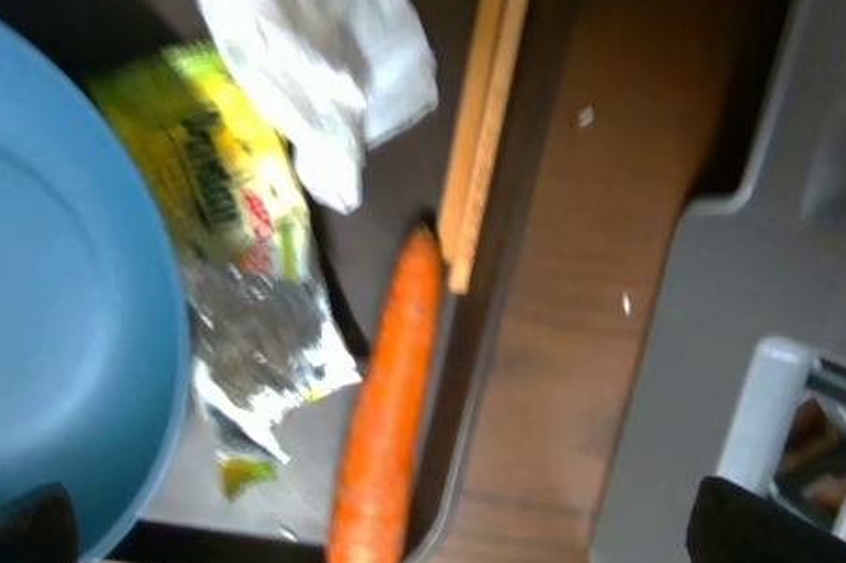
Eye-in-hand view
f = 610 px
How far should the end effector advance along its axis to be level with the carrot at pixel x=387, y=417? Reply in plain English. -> The gripper's remaining advance to be level with the carrot at pixel x=387, y=417 is 10.6 centimetres.
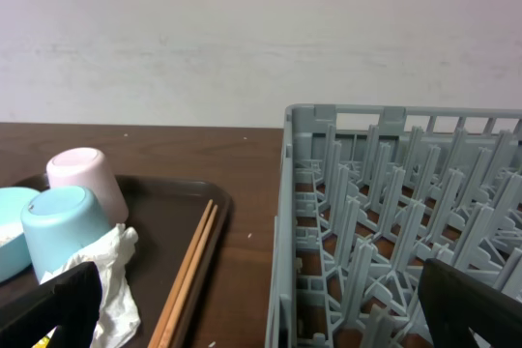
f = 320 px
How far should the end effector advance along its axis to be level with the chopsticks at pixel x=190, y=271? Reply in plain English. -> The gripper's remaining advance to be level with the chopsticks at pixel x=190, y=271 is 15.6 centimetres.
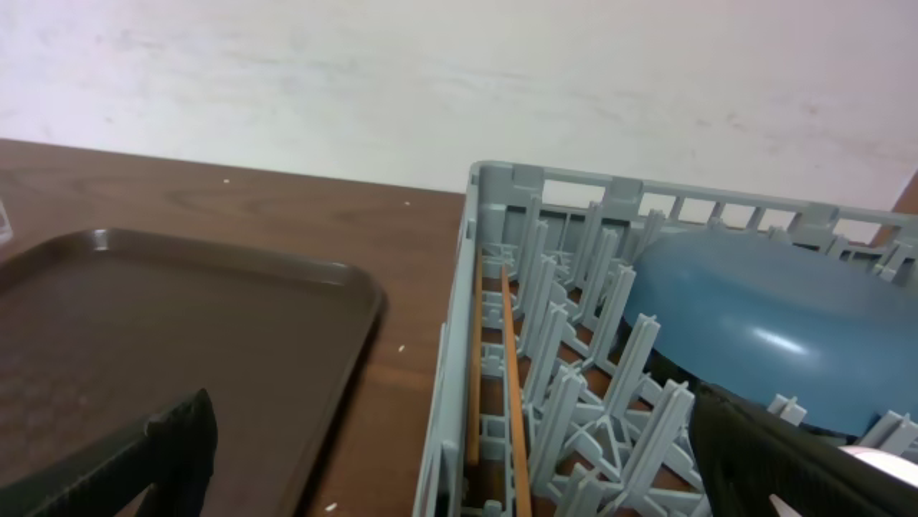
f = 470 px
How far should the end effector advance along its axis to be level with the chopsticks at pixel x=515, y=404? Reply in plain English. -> The gripper's remaining advance to be level with the chopsticks at pixel x=515, y=404 is 15.3 centimetres.
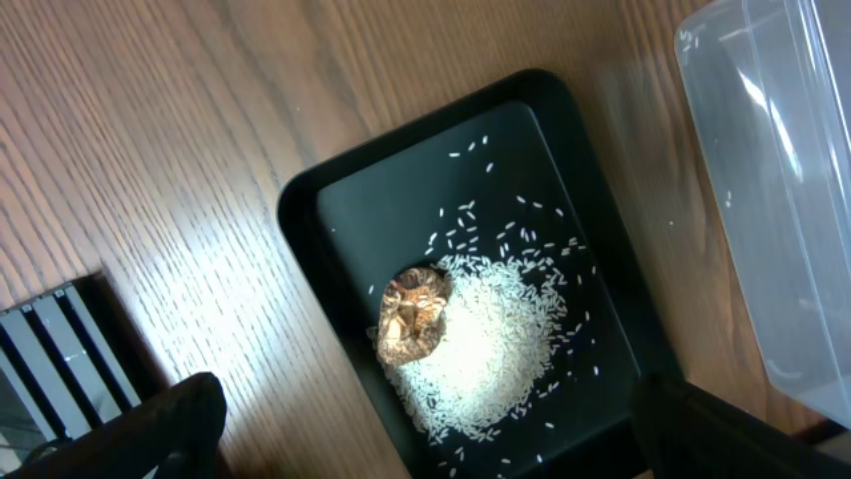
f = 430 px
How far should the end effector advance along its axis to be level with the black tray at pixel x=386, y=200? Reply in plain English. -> The gripper's remaining advance to be level with the black tray at pixel x=386, y=200 is 19.8 centimetres.
